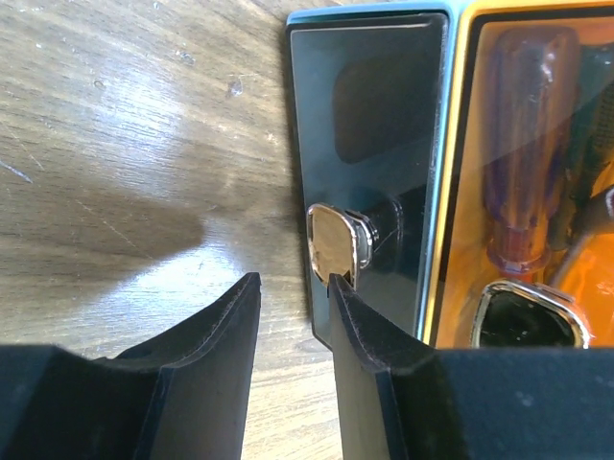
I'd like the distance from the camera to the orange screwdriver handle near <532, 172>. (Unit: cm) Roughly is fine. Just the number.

10

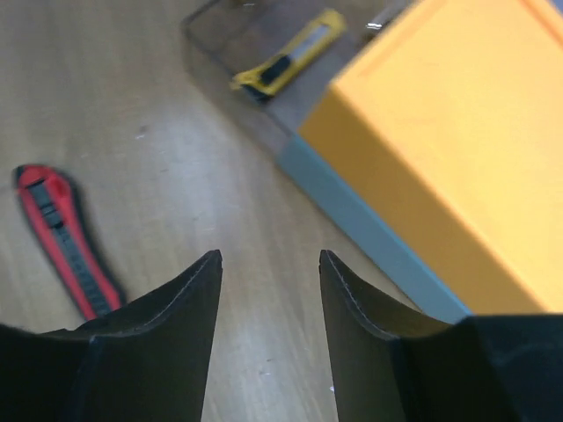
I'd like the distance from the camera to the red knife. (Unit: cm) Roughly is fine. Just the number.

25

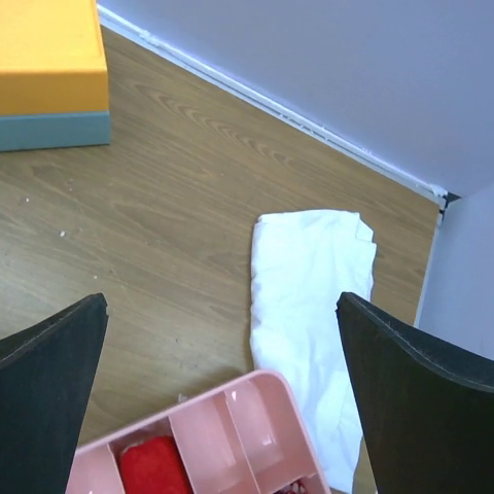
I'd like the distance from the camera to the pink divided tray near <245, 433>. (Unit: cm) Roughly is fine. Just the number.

47

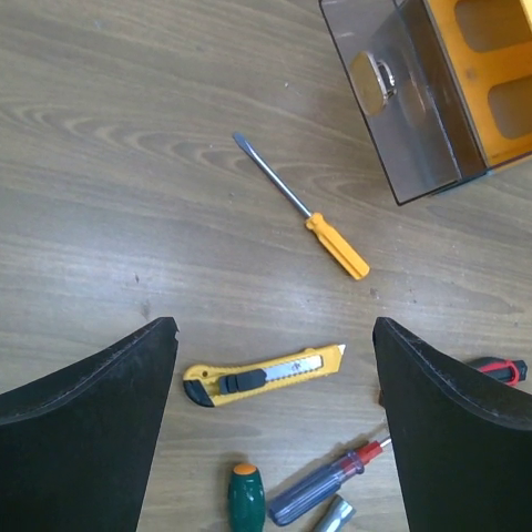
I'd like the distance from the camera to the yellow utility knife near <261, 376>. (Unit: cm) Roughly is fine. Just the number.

33

